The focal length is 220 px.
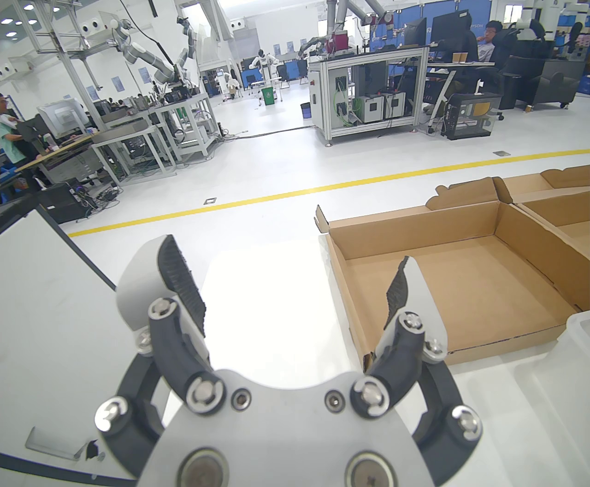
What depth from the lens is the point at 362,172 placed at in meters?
2.197

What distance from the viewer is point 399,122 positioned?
2.743m

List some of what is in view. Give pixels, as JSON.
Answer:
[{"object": "tray", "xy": [576, 331]}]

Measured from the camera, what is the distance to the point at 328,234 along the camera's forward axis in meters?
0.386

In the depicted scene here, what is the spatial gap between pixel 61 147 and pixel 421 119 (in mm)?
4837

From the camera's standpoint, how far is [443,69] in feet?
7.907

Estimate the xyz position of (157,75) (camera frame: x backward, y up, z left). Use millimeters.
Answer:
(-2800, 2286, 1744)

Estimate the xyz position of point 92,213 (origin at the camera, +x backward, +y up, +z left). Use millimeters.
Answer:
(-2638, 411, 2429)

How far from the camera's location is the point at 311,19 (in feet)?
15.896

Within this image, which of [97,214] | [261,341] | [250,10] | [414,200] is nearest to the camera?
[261,341]

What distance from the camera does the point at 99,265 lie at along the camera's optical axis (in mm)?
1770

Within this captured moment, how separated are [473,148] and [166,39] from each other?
5866 mm

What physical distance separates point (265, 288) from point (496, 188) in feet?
1.516

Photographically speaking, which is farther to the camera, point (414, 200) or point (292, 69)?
point (292, 69)

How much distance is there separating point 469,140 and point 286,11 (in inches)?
212.80

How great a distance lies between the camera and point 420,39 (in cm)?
234.3

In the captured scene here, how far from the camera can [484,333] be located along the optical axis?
268 mm

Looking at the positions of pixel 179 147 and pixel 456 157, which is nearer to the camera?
pixel 456 157
